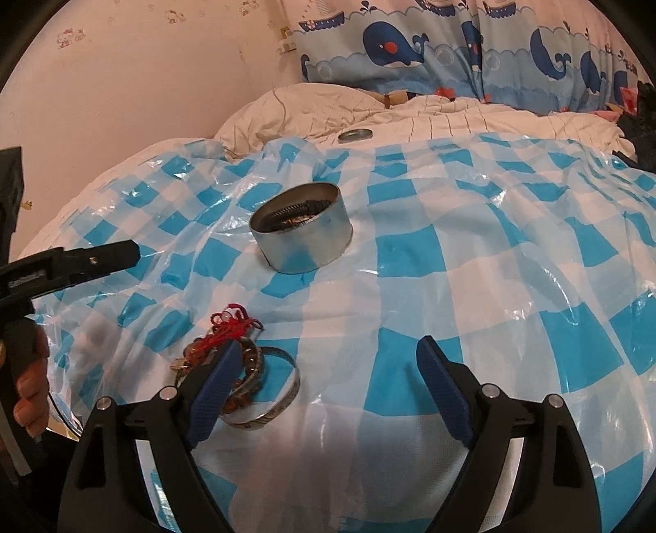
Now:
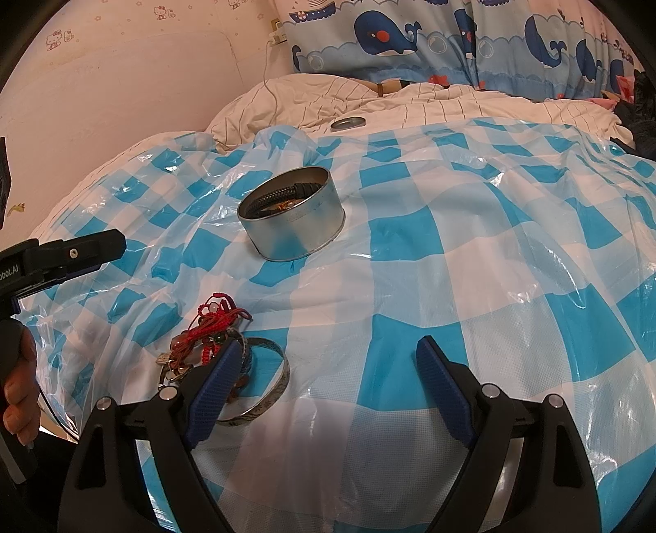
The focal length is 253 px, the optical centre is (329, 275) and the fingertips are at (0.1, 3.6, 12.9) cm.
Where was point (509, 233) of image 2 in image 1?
[508, 254]
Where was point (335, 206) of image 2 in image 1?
[344, 222]
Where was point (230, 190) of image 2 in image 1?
[240, 201]
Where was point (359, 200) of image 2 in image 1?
[367, 216]
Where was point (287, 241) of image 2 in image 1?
[298, 255]
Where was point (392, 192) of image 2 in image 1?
[399, 210]
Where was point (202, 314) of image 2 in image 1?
[216, 322]
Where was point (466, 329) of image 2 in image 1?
[464, 343]
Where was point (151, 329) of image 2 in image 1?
[164, 335]
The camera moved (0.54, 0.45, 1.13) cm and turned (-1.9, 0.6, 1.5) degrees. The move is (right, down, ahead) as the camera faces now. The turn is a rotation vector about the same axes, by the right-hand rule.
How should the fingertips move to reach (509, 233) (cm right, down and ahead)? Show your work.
Match in image 1: (508, 254)
Lens distortion: too large to triangulate
Estimated depth ≈ 13.8 cm
Right of the camera ≈ 12.2 cm
Down from the camera ≈ -2.8 cm
From the fingertips = (right, down, depth) - fingertips = (12.2, -2.8, 13.8) - (0.1, 3.6, 12.9) = (12.1, -6.4, 0.9) cm
If I closed now, would that point be between the fingertips? no
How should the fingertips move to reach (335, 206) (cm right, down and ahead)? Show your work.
Match in image 1: (344, 222)
Lens distortion: small
Corrected for the turn = (344, 222) rotated by (1.9, -0.6, -1.5) degrees = (340, 213)
Shift in y = 213 - 206 = 7 px, too small to triangulate
Estimated depth ≈ 22.5 cm
Right of the camera ≈ 0.6 cm
Down from the camera ≈ -6.3 cm
From the fingertips = (right, down, depth) - fingertips = (0.6, -6.3, 22.5) - (0.1, 3.6, 12.9) = (0.5, -9.9, 9.6) cm
If I closed now, would that point be between the fingertips? no
